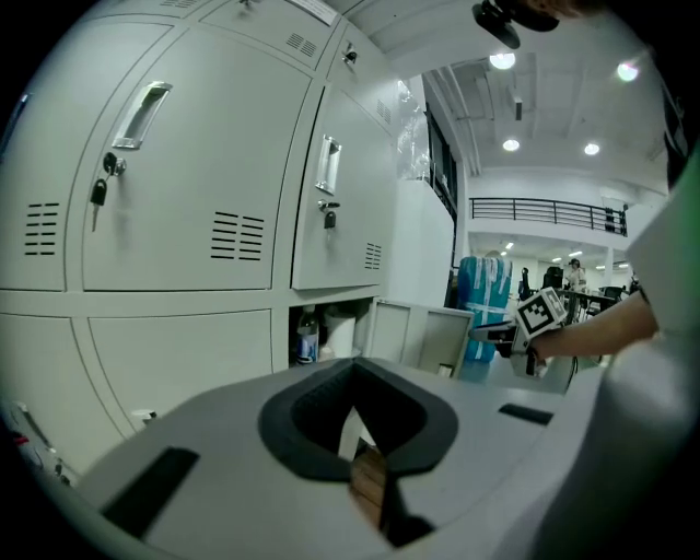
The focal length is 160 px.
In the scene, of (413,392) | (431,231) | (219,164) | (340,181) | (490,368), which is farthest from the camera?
(490,368)

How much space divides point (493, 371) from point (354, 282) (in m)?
1.522

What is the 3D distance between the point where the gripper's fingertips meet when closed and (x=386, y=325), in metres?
0.346

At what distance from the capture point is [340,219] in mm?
294

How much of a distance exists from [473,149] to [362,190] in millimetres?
6230

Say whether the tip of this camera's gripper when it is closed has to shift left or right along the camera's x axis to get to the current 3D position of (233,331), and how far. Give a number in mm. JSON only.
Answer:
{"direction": "left", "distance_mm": 173}

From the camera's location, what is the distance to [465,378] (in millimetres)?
925

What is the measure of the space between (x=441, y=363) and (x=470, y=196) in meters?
6.705

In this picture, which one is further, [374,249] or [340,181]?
[374,249]

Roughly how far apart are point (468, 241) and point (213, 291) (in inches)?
247.62

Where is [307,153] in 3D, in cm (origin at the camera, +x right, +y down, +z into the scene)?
(-7.3, -21.5, 23.9)

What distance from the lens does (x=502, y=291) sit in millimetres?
1047

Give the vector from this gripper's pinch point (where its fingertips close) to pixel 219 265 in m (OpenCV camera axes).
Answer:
(-0.176, -0.070, 0.068)

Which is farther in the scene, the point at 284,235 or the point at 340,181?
the point at 340,181

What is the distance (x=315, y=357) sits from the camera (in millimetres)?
416

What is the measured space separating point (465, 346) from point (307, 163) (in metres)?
0.522

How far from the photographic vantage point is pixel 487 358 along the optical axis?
111.5cm

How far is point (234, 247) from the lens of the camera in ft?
0.620

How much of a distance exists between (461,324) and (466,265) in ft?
3.785

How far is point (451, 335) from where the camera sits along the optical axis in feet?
1.193

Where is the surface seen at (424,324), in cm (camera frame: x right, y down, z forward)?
(18.7, 11.5, 38.7)

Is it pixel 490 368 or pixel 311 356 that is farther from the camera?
pixel 490 368

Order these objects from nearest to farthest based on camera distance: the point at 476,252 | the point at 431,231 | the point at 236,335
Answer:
the point at 236,335
the point at 431,231
the point at 476,252

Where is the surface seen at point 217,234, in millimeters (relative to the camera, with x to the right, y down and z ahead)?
(-167, -55, 170)

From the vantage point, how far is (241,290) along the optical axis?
0.203 metres

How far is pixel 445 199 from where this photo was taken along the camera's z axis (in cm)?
336.2

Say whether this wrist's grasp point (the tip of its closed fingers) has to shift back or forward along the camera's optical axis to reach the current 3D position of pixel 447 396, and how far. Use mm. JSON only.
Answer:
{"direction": "back", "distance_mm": 51}
